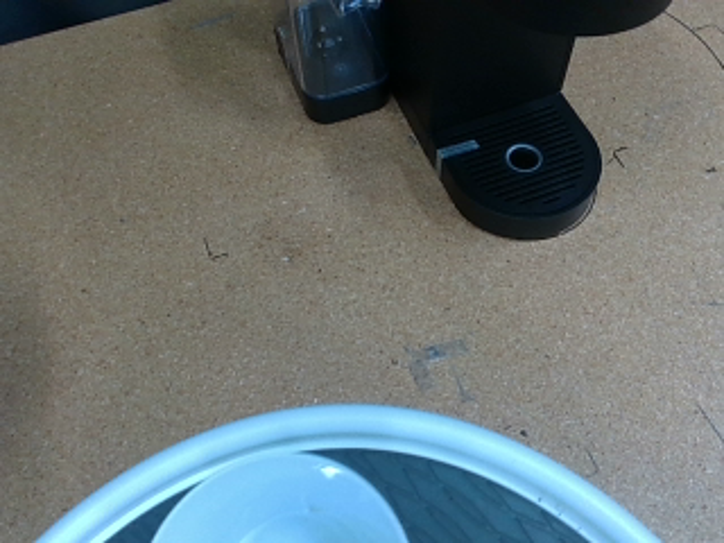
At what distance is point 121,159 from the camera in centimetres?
58.3

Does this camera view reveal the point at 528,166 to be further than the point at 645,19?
Yes

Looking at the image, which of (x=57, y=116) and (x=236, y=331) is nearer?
(x=236, y=331)

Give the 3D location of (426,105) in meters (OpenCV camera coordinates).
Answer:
(0.041, -0.129, 0.540)

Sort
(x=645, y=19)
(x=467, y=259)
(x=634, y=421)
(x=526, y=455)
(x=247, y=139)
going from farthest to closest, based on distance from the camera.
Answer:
(x=247, y=139) → (x=467, y=259) → (x=634, y=421) → (x=645, y=19) → (x=526, y=455)

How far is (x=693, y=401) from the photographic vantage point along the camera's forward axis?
1.535 ft

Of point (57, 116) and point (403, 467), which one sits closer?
point (403, 467)

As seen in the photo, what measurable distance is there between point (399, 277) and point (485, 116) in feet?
0.504

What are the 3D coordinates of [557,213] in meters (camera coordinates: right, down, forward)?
(0.136, -0.042, 0.513)

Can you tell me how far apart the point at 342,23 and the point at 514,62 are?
13.7cm

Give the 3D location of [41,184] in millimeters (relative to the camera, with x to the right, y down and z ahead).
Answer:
(-272, -71, 572)

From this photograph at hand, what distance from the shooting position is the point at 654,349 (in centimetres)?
48.8

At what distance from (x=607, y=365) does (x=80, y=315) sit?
0.378 meters

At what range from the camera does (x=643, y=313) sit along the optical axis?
50.2cm

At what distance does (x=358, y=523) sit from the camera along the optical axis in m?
0.230

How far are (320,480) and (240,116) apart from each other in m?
0.451

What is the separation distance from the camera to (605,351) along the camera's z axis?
0.487 metres

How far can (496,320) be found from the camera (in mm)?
501

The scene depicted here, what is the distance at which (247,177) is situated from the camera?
571mm

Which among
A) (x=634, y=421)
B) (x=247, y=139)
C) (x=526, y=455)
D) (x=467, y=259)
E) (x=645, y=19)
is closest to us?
(x=526, y=455)

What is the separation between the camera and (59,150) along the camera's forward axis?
1.935ft

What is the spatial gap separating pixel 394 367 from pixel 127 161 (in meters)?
0.289

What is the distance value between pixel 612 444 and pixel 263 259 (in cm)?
28.0
